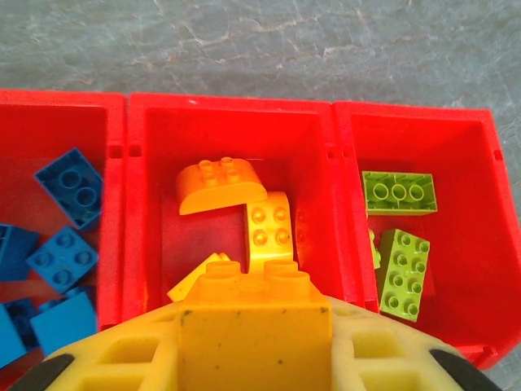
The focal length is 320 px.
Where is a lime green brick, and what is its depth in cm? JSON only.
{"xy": [404, 252], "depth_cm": 24.6}
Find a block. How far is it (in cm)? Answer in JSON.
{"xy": [71, 181], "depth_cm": 21.4}
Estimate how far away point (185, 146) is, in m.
0.224
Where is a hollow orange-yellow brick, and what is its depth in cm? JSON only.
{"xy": [264, 326], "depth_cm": 6.0}
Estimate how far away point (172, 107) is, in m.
0.177
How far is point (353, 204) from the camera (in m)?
0.183
